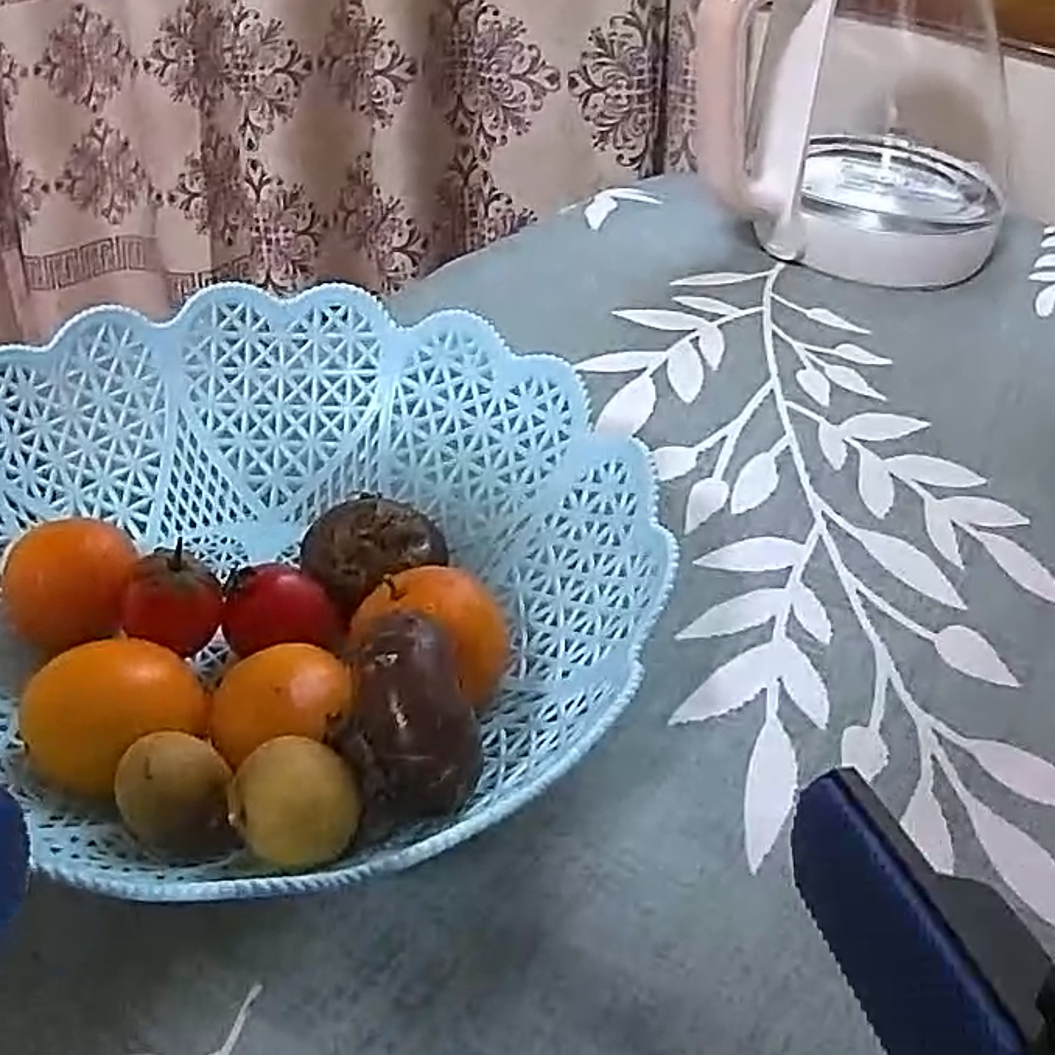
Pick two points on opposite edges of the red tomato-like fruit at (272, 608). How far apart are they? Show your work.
True span ≈ 2.7 cm
Opposite edges: (225, 612), (332, 603)
Span in the image = sqrt((332 - 225)^2 + (612 - 603)^2) = 107 px
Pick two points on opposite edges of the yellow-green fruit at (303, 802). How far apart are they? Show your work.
True span ≈ 2.5 cm
Opposite edges: (229, 802), (358, 802)
Span in the image = 358 - 229 = 129 px
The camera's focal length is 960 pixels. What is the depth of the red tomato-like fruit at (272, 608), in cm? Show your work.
Depth = focal length * true span / span in the image = 960 * 2.7 / 107 = 24.2 cm
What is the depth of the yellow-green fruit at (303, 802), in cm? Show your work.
Depth = focal length * true span / span in the image = 960 * 2.5 / 129 = 18.6 cm
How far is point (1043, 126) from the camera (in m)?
0.517
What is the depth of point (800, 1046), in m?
0.160
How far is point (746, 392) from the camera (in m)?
0.354
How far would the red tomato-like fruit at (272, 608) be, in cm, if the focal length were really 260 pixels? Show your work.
Depth = focal length * true span / span in the image = 260 * 2.7 / 107 = 6.6 cm
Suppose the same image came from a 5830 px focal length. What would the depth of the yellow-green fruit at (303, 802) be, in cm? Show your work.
Depth = focal length * true span / span in the image = 5830 * 2.5 / 129 = 113.0 cm
